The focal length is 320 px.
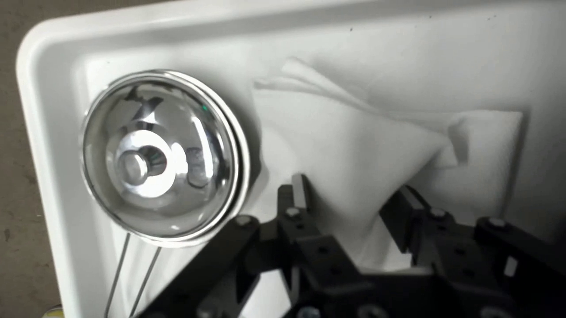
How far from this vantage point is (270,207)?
20.0cm

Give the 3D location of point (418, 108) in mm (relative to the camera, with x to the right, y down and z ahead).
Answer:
(72, -27, 171)

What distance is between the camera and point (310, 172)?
162 millimetres

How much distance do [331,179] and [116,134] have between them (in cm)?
11.6

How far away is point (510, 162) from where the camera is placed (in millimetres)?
164

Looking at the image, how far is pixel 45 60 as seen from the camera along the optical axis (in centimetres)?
19.5

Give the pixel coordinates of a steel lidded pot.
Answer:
[164, 154]

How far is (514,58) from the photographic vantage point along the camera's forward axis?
15.7cm

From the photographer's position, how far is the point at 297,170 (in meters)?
0.169

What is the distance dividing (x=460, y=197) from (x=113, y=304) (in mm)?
241

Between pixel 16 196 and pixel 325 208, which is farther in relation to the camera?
pixel 16 196

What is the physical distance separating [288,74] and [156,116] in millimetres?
72

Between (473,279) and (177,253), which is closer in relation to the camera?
(473,279)

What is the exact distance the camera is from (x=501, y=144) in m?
0.161

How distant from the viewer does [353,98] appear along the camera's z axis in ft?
0.522

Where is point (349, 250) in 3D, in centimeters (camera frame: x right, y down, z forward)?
(3.5, 4.8, 16.8)

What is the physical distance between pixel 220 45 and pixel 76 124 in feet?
0.363

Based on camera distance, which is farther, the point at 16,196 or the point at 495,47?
the point at 16,196

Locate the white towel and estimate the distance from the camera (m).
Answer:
(336, 128), 0.154 m
